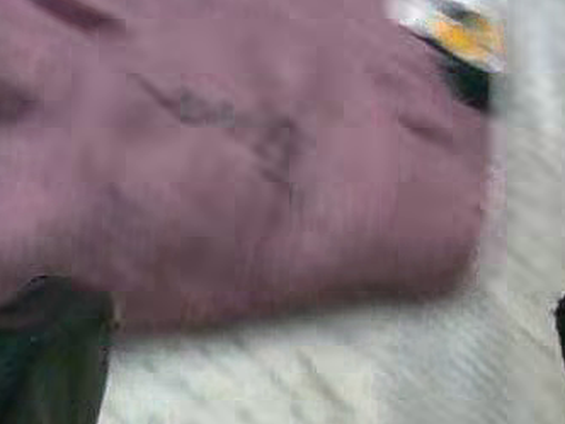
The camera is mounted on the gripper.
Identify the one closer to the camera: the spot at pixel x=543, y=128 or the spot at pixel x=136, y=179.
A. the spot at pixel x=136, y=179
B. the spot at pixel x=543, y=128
A
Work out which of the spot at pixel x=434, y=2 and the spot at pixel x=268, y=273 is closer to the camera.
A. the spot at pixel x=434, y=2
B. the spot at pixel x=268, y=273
B
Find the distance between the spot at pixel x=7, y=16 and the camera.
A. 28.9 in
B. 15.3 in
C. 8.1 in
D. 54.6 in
B
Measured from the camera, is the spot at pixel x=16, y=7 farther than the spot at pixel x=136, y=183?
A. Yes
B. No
A
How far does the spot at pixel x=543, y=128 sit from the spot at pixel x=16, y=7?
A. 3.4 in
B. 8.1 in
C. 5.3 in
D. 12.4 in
D
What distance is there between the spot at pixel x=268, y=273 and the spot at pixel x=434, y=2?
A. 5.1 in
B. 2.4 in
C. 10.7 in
C
